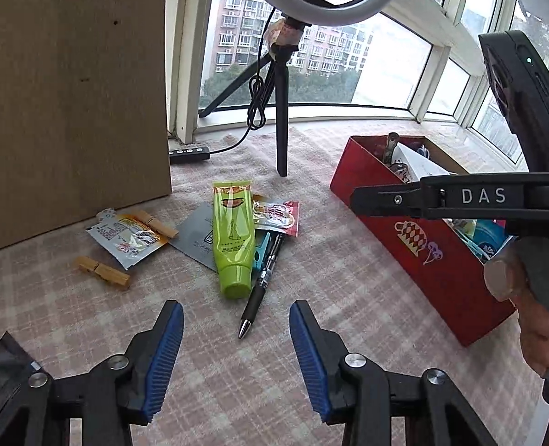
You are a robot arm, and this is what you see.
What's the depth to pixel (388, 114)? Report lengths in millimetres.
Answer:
about 800mm
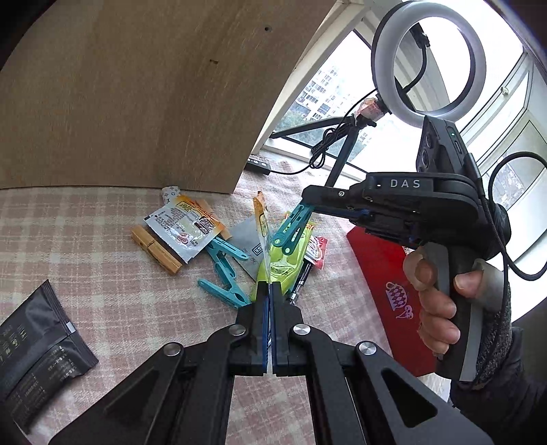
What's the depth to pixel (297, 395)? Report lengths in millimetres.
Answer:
about 164mm
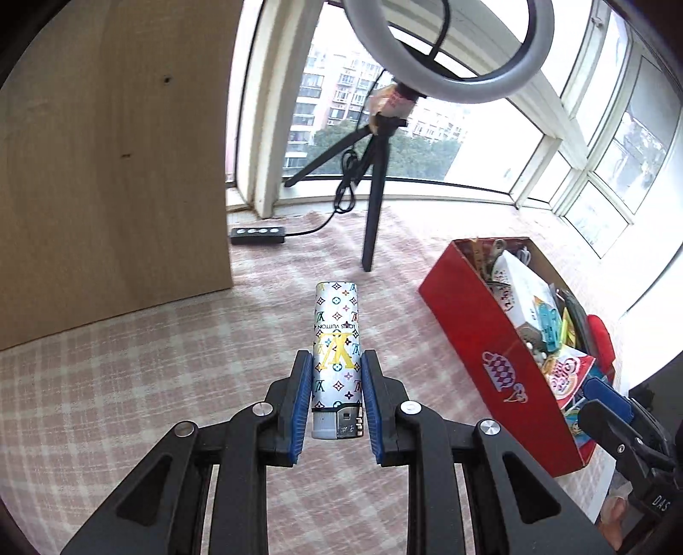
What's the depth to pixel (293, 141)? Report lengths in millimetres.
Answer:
about 343mm
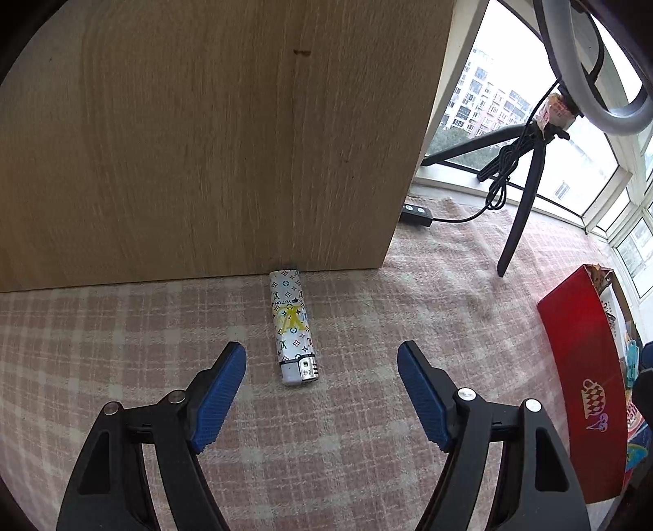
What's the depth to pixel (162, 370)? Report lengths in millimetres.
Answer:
about 132mm
